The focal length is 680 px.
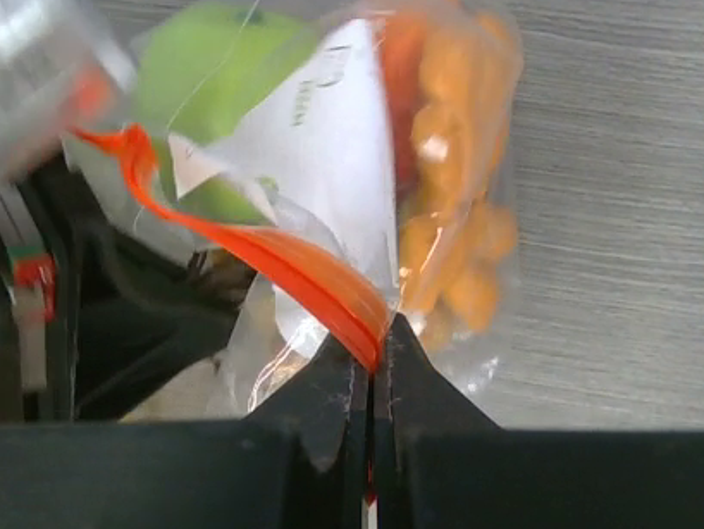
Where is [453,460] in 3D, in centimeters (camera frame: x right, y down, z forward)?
(0.5, 1.0, 3.5)

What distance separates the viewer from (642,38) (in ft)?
0.986

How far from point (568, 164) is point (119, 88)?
22.7 cm

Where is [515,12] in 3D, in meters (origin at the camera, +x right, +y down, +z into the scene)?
(0.077, -0.118, 0.310)

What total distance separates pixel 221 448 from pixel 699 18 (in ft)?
1.088

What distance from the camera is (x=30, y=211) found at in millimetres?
158

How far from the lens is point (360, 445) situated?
7.9 cm

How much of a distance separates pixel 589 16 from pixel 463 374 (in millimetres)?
178

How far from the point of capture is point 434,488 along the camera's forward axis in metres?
0.035

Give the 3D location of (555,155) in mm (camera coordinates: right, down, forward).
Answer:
(96, -51, 312)

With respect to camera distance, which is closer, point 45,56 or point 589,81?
point 45,56

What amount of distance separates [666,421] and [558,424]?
0.050 metres

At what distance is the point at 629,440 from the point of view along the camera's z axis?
34 mm

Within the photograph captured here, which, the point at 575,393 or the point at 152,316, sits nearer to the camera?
the point at 152,316

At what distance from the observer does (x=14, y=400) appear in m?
0.166

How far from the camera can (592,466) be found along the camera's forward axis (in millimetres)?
34

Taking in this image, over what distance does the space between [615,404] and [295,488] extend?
1.003ft

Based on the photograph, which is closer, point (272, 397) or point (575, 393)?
point (272, 397)

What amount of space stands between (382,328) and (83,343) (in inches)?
4.21

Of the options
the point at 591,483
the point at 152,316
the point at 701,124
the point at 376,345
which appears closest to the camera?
the point at 591,483

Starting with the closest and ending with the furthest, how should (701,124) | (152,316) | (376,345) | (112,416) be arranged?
(376,345) → (152,316) → (112,416) → (701,124)

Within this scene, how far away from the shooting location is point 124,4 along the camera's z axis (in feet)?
1.128

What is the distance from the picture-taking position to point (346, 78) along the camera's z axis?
0.598ft
